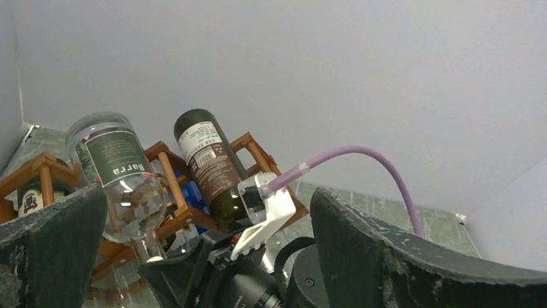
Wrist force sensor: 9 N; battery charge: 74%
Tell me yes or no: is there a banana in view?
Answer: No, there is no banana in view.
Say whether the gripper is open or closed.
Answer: The gripper is open.
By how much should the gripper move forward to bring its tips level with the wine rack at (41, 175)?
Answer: 161 millimetres.
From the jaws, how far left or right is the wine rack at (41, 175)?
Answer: Left 216 millimetres.
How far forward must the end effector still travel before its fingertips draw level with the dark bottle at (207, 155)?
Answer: 228 millimetres.
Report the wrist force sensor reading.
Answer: 9 N
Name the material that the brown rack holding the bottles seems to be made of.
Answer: It seems to be made of wood.
